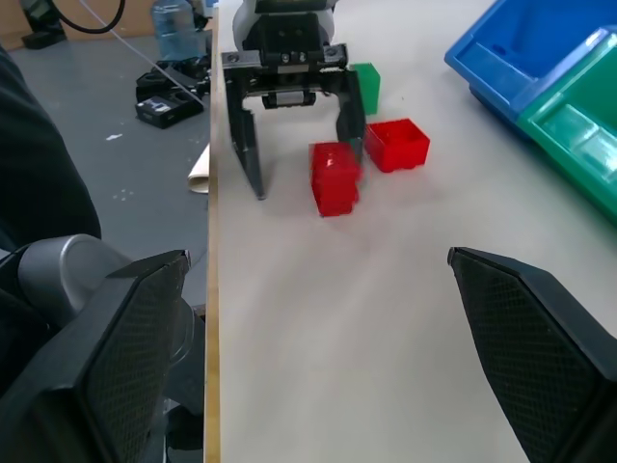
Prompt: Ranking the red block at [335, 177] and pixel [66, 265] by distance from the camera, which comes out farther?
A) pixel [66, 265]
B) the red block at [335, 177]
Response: A

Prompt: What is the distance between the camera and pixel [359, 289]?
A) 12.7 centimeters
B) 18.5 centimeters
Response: B

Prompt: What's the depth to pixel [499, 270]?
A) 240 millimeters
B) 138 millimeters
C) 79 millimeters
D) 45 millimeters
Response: C

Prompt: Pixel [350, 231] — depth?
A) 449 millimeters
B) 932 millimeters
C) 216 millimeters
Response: C

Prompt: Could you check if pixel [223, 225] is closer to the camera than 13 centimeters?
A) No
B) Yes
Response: A

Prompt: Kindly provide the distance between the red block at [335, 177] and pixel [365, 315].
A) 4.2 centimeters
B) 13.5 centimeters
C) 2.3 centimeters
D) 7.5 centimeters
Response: D

